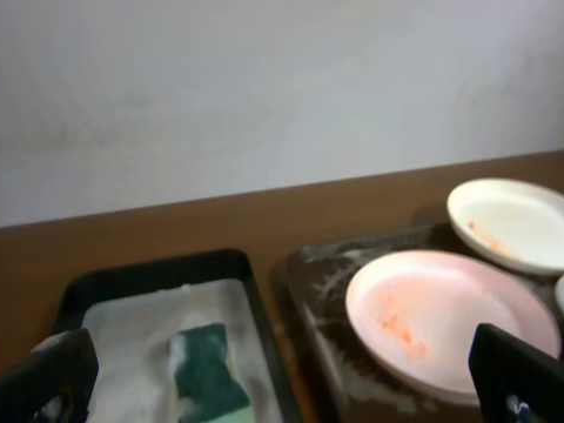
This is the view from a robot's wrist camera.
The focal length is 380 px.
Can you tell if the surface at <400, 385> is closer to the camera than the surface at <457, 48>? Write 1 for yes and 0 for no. 1
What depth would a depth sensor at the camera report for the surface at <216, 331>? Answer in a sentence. The z-distance from the camera to the surface at <216, 331> is 332 mm.
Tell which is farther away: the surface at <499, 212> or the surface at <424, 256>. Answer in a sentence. Of the surface at <499, 212> and the surface at <424, 256>, the one with the larger depth is the surface at <499, 212>.
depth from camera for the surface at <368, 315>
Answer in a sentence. The surface at <368, 315> appears at a camera distance of 384 mm.
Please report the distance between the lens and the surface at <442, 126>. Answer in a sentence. The surface at <442, 126> has a depth from the camera of 701 mm.
